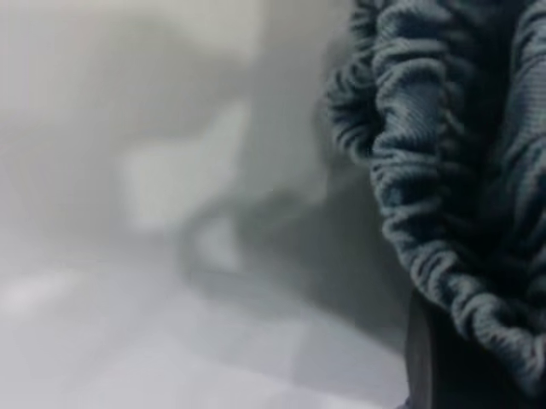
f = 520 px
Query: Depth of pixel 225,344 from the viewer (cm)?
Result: 14.0 centimeters
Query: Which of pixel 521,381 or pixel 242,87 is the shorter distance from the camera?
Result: pixel 521,381
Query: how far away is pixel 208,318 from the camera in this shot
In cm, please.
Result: 13.7 centimeters
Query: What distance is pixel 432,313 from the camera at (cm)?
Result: 11.3 centimeters
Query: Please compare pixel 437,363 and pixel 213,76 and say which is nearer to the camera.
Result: pixel 437,363
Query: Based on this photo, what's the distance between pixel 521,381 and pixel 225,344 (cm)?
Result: 7.2 centimeters
